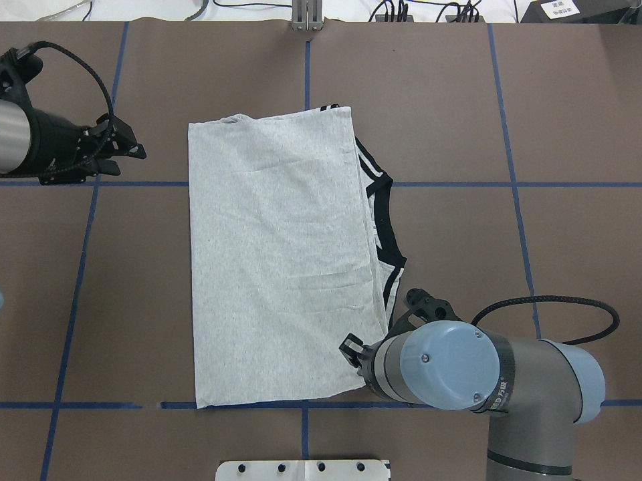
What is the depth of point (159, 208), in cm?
88.1
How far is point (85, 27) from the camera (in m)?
1.029
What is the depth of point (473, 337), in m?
0.411
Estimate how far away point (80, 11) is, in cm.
118.7
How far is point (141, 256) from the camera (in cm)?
84.7
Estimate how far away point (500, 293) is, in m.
0.828
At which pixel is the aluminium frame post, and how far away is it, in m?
(305, 15), 0.993 m
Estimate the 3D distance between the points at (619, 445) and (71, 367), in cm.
89.1
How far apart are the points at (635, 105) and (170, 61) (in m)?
0.985
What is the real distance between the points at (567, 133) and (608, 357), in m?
0.441
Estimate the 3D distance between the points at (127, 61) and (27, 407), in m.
0.692
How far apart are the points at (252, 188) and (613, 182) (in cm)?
69.8
